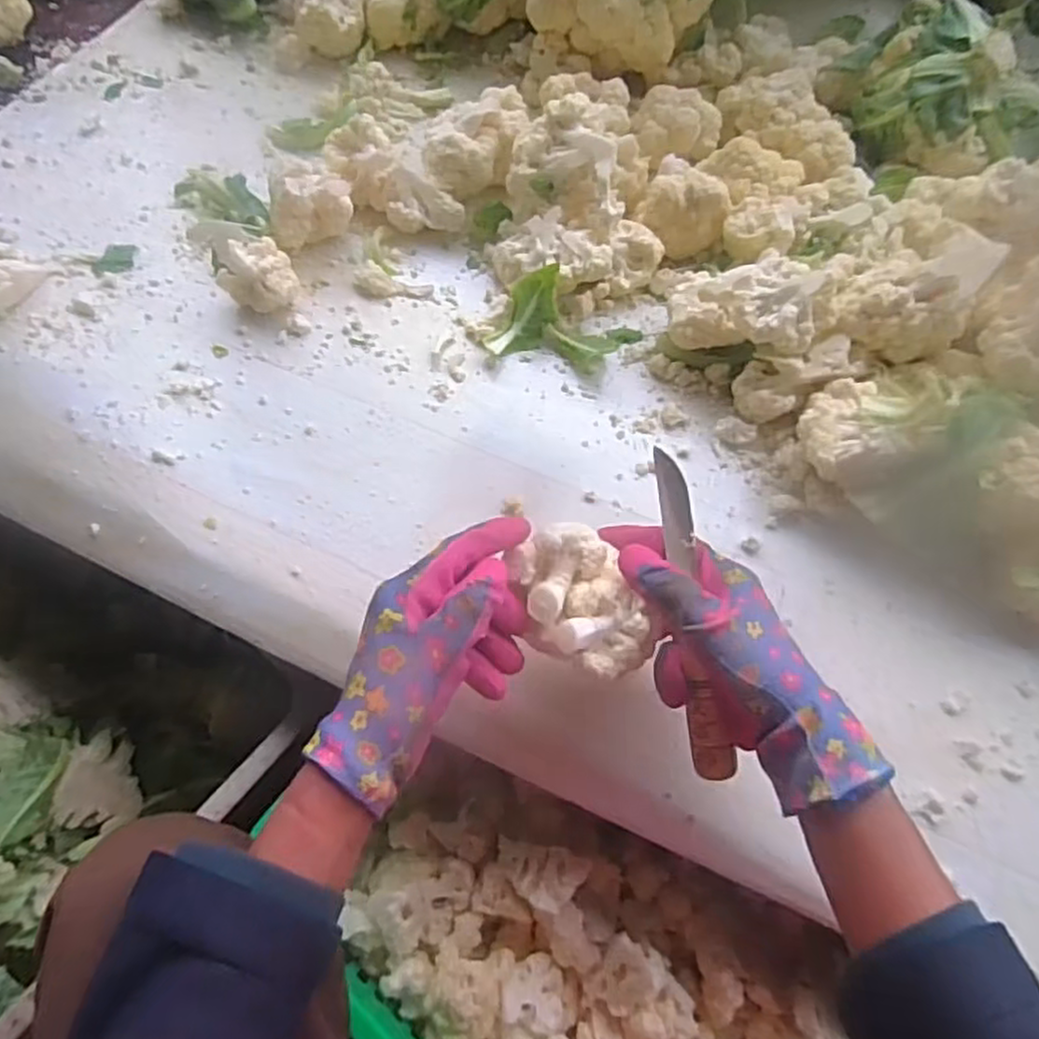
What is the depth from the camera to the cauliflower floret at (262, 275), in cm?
60.4
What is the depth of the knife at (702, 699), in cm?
41.8
